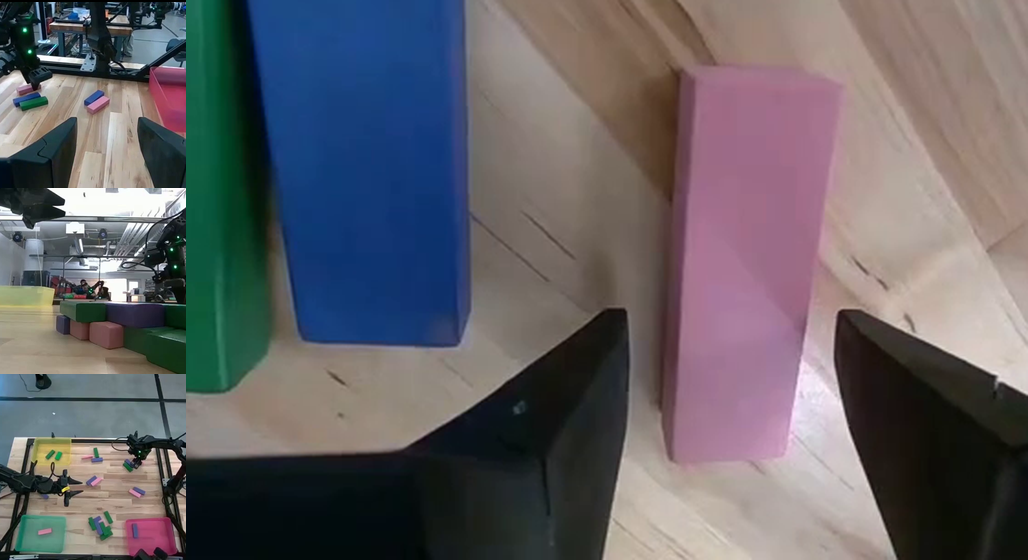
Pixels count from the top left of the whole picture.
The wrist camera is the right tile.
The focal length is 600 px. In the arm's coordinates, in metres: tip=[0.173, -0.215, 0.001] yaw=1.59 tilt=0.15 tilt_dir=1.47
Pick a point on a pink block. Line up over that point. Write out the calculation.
Pink block: pixel (743, 250)
Where the gripper would land: (749, 331)
Offset right in the picture ≈ -0.003 m
Offset up in the picture ≈ 0.017 m
Picture right, in the arm's axes = (cos(yaw), sin(yaw)) = (cos(1.59), sin(1.59)) = (-0.019, 1.000)
Picture up, in the arm's axes = (-sin(yaw), cos(yaw)) = (-1.000, -0.019)
Move = offset right · picture right + offset up · picture up = -0.003 · (-0.019, 1.000) + 0.017 · (-1.000, -0.019) = (-0.017, -0.003) m
Target = tip + move = (0.173, -0.215) + (-0.017, -0.003) = (0.156, -0.218) m
Distance to move = √((-0.017)² + (-0.003)²) = 0.017 m
Lined up before the move (within 0.02 m)? 0.017 < 0.02, so yes
